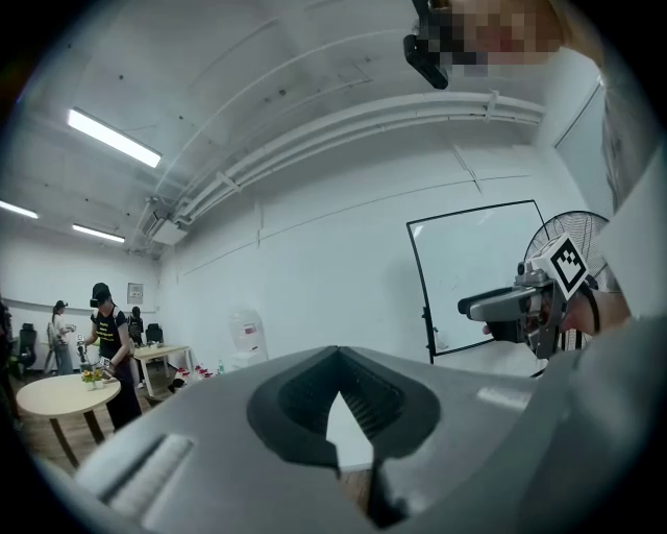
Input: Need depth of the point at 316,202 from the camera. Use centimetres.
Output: around 164.5 cm
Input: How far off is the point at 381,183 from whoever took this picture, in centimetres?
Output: around 144.7 cm
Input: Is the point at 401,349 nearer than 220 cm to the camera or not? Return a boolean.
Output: true
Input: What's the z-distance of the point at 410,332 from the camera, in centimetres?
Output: around 116.5 cm
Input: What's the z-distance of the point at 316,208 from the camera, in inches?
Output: around 64.3 in
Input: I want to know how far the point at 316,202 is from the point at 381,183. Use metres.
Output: around 0.723 m
